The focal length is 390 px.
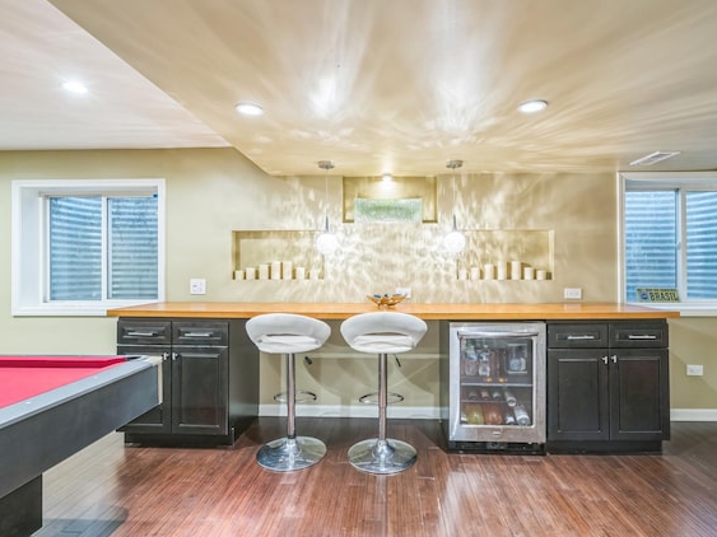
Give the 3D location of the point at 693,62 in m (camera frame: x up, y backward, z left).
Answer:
(0.81, -1.47, -1.32)

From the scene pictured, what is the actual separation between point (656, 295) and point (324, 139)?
10.2 ft

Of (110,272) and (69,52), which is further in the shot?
(110,272)

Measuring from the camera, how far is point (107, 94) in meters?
2.34

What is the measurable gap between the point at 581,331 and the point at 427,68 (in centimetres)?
195

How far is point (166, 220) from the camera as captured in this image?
11.2 feet

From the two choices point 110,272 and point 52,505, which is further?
point 110,272

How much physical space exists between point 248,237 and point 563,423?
9.34ft

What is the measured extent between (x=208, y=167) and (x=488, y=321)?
2.61 meters

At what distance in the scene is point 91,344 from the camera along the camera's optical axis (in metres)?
3.44

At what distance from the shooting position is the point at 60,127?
9.51 feet

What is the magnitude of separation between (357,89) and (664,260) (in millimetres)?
3207

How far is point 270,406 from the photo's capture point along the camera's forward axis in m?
3.32

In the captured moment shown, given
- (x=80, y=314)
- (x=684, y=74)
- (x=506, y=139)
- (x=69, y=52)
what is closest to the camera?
(x=684, y=74)

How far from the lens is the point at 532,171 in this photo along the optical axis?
3.12m

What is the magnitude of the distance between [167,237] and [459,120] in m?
2.60

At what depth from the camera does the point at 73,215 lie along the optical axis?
3.69 m

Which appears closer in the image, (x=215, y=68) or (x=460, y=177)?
(x=215, y=68)

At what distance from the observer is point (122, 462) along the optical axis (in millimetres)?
2518

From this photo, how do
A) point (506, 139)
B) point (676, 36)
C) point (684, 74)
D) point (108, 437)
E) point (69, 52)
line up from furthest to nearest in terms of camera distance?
1. point (108, 437)
2. point (506, 139)
3. point (69, 52)
4. point (684, 74)
5. point (676, 36)

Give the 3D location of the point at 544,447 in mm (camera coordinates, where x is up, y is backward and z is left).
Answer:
(-1187, -2524, -1236)

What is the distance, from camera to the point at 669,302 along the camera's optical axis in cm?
325

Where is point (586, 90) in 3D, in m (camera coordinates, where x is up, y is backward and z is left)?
(0.81, -1.73, -1.04)
